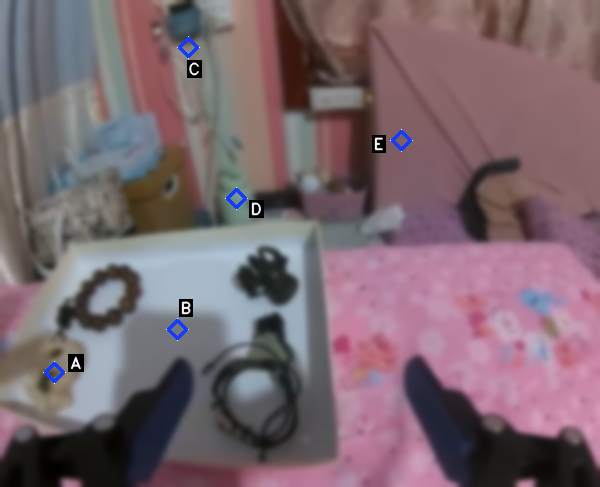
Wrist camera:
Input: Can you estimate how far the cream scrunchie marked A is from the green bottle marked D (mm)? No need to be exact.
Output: 730
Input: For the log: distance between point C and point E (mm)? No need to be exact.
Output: 633
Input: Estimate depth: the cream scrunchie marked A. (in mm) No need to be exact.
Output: 206
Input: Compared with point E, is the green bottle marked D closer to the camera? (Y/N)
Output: N
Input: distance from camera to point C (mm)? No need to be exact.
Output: 699
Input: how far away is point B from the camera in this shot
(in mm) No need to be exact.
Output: 269
